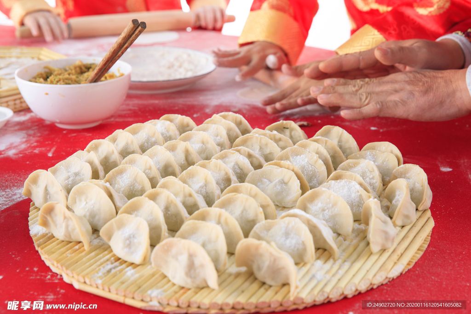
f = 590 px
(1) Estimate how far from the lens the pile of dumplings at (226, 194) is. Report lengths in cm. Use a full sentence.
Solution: The distance from the camera to the pile of dumplings at (226, 194) is 67.5 cm.
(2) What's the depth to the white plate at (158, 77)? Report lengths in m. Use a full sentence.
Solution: The distance from the camera to the white plate at (158, 77) is 1.101 m.
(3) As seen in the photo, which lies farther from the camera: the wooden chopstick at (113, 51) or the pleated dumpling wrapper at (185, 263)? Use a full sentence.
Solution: Of the wooden chopstick at (113, 51) and the pleated dumpling wrapper at (185, 263), the one farther from the camera is the wooden chopstick.
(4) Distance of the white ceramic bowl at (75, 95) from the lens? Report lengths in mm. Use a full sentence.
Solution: The range from the camera to the white ceramic bowl at (75, 95) is 873 mm.
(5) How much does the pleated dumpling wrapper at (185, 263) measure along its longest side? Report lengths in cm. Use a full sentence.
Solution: At full length, the pleated dumpling wrapper at (185, 263) measures close to 7.3 cm.
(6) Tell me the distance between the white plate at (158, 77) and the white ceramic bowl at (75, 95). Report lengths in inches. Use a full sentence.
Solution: The real-world distance between the white plate at (158, 77) and the white ceramic bowl at (75, 95) is approximately 10.0 in.
